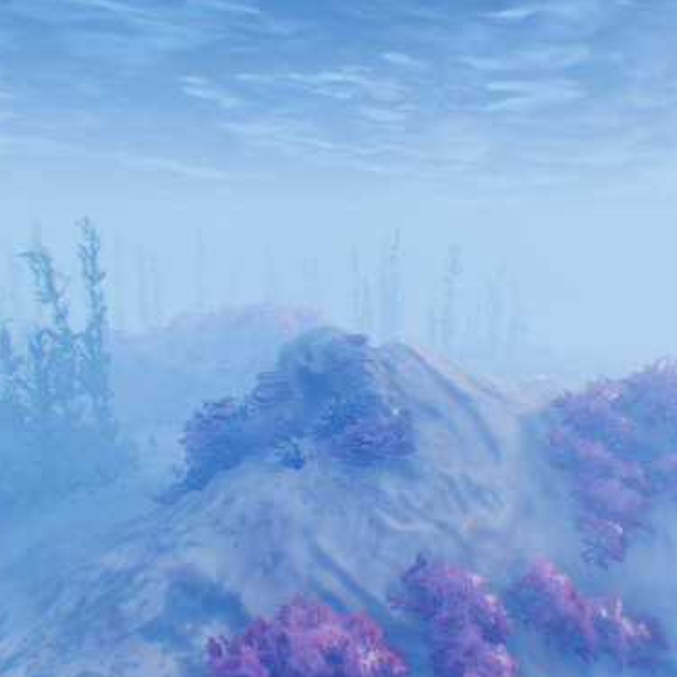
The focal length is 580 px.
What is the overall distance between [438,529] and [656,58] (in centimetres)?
1679

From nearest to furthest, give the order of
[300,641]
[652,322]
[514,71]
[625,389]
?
[300,641] → [625,389] → [514,71] → [652,322]

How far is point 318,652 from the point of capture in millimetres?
7621

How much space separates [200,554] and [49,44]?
16670 mm

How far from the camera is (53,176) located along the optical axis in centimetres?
4692

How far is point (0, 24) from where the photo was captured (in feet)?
59.2

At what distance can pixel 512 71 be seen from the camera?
20.2 meters

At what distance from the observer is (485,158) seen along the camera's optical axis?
35.5 m

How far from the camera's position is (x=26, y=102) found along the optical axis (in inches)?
1029

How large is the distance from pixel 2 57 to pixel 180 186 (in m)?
30.0

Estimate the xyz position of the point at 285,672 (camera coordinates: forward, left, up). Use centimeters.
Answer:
(753, 71, -457)

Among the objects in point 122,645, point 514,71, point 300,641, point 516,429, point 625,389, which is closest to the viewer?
point 300,641

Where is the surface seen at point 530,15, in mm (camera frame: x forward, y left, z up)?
(15838, -5107, 8321)

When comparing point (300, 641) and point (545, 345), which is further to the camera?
point (545, 345)

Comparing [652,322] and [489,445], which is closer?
[489,445]

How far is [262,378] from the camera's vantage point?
13826 mm

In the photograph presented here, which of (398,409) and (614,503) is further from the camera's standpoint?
(398,409)

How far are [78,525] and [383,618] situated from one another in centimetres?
882

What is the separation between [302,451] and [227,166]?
31943mm

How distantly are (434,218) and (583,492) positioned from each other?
68965mm

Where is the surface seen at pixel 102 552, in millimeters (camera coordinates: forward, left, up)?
(12002, 4811, -4471)

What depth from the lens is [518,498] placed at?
11183mm

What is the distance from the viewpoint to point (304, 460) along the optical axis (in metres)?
11.6
